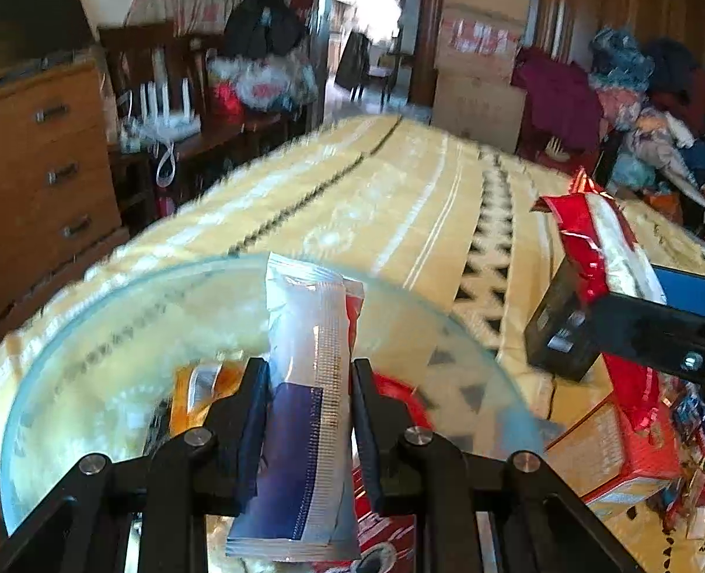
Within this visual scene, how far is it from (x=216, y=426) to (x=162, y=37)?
174.2cm

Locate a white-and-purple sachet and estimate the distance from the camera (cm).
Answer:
[309,415], 9.6 cm

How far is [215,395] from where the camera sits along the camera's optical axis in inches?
9.97

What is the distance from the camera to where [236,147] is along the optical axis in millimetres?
1374

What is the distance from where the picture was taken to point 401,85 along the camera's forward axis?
389.0 centimetres

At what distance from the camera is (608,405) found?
0.692ft

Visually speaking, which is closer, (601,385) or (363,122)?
(601,385)

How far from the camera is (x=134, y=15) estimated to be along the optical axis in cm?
97.2

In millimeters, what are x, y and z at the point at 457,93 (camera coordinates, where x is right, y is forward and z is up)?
(511, 1456, 890)

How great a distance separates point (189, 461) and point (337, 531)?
0.047 metres

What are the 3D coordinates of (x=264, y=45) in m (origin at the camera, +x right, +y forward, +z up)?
(-0.436, 1.550, 1.283)

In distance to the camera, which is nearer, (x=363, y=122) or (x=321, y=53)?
(x=363, y=122)

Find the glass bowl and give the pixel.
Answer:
[81, 357]

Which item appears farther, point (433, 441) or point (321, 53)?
point (321, 53)

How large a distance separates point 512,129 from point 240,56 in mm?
1404

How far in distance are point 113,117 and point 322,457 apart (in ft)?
4.722

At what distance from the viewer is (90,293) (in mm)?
384

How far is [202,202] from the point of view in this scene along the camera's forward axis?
1.919 ft

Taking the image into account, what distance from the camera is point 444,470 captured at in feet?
0.220
